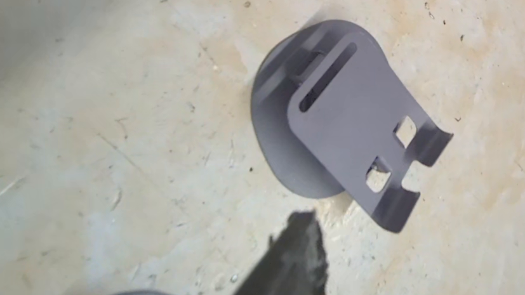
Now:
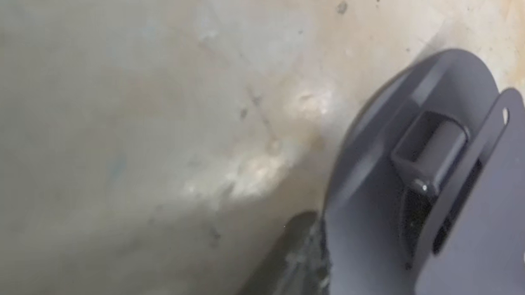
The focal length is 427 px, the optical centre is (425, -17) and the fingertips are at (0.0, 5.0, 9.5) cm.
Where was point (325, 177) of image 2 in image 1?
[250, 86]
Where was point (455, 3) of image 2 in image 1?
out of view
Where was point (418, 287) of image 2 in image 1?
[291, 126]
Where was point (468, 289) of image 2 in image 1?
[342, 141]
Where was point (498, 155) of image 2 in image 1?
[349, 65]
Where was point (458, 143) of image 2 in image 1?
[322, 62]
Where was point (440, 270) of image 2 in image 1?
[309, 120]
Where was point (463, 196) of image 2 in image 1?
[324, 87]
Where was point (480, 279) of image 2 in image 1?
[351, 136]
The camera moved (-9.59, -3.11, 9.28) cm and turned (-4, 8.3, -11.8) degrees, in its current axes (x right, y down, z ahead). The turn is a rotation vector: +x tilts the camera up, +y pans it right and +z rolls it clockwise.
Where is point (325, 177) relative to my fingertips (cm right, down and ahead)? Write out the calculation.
Same point in image 1: (250, 86)
Lens distortion: small
Corrected for the turn = (250, 86) rotated by (4, -8.3, 11.8) degrees = (160, 15)
Parallax in x = 160 - 325 = -165 px
Pixels from centre = 160 - 425 = -265 px
Depth = (focal length * move right - pixels from centre * move ahead) / parallax = (427 * (-9.59) - (-265) * 9.28) / (-165) = (-4094.93 - (-2459.2)) / (-165) = -1635.73 / (-165) = 9.9 cm
Right of the camera ~ -2.3 cm
Down from the camera ~ 4.2 cm
Offset = (right, down, depth) - fingertips = (-2.3, 4.2, 9.9) - (0.0, 5.0, 9.5) = (-2.3, -0.8, 0.4) cm
Between the fingers? maybe
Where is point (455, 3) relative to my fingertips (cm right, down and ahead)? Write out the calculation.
Same point in image 1: out of view, so can't triangulate
Estimated depth ~ 13.6 cm
Right of the camera = (x - centre x) * depth / focal length = (455 - 425) * 13.6 / 427 = 1.0 cm
Down from the camera = (y - centre y) * depth / focal length = (3 - (-17)) * 13.6 / 427 = 0.6 cm
Offset = (right, down, depth) - fingertips = (1.0, 0.6, 13.6) - (0.0, 5.0, 9.5) = (1.0, -4.4, 4.1) cm
Between the fingers? no
